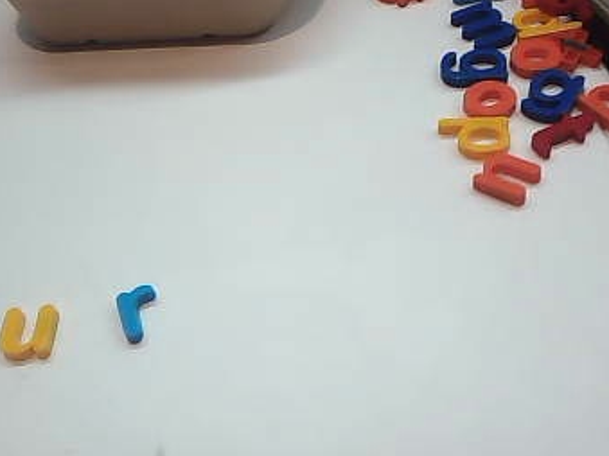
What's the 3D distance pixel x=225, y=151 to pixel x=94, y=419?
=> 0.147 meters
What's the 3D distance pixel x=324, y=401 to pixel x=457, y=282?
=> 0.075 meters
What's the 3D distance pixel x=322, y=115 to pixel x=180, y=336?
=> 0.140 meters
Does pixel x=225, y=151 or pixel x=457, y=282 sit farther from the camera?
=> Pixel x=225, y=151
